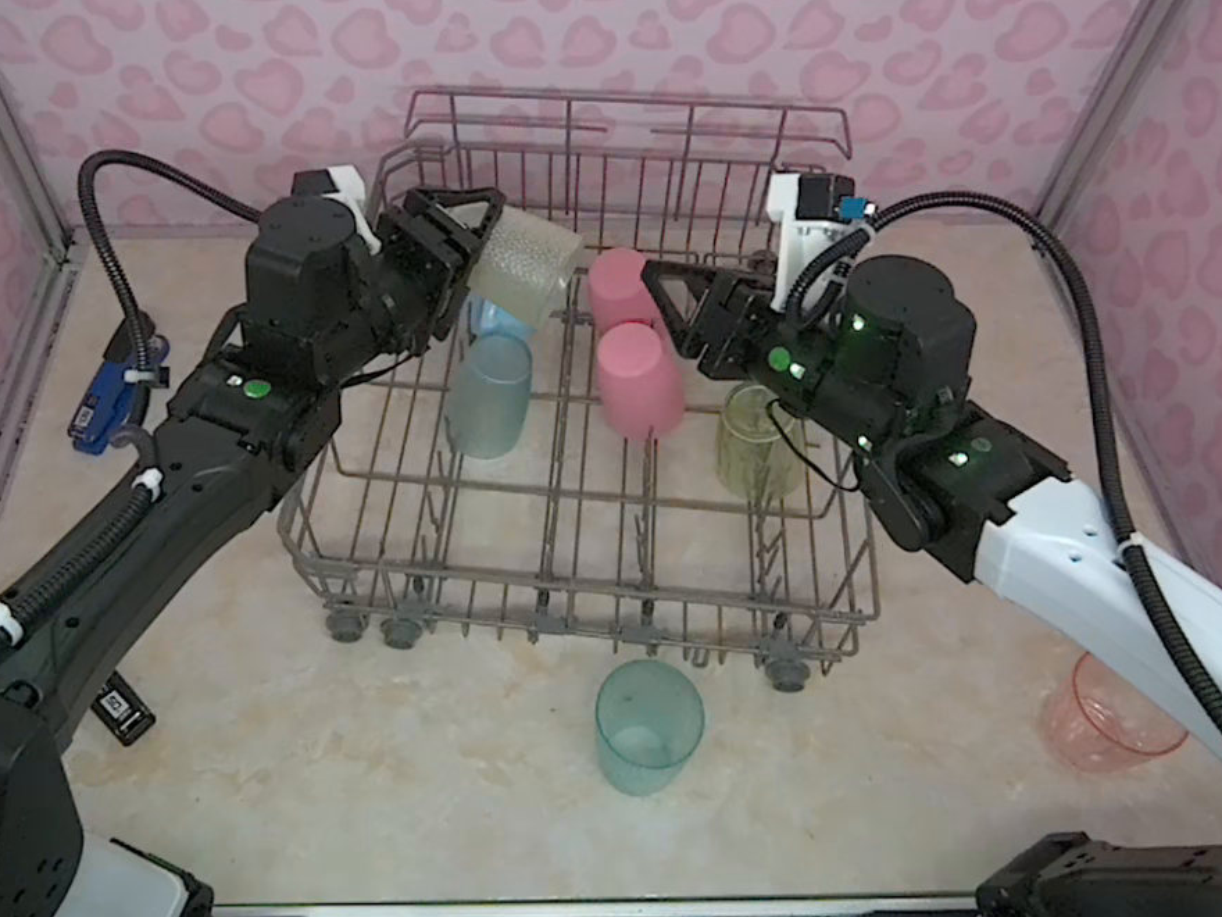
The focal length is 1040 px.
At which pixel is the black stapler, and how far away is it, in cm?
(122, 707), 84.3 cm
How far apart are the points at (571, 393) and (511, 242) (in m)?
0.34
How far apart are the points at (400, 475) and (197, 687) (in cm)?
25.2
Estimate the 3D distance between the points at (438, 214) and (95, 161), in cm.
22.5
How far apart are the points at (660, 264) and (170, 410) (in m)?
0.34
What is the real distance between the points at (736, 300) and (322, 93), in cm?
62.2
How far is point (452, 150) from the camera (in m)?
1.10
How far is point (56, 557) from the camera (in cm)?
49.1
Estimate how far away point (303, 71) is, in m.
1.10
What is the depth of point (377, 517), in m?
0.97
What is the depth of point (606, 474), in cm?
100.3
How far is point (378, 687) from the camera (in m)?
0.88
